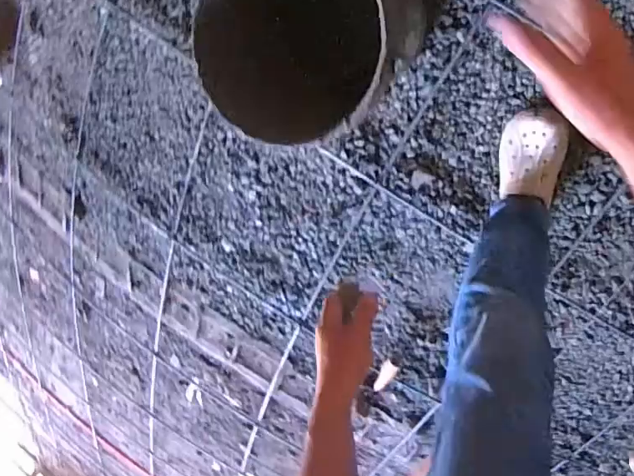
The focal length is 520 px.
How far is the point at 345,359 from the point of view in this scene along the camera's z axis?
0.56 meters

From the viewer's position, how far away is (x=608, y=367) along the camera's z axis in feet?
3.39

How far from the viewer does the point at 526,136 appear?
0.83 metres

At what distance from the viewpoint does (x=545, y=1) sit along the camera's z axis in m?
0.33

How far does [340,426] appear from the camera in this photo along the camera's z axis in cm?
51.6

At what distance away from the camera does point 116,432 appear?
2215mm

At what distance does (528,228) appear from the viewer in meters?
0.78

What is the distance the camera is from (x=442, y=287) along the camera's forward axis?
109.6 cm
